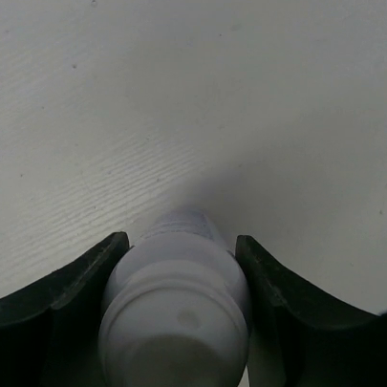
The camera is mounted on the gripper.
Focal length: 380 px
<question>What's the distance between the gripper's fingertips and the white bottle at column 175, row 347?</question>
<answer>7.2 cm</answer>
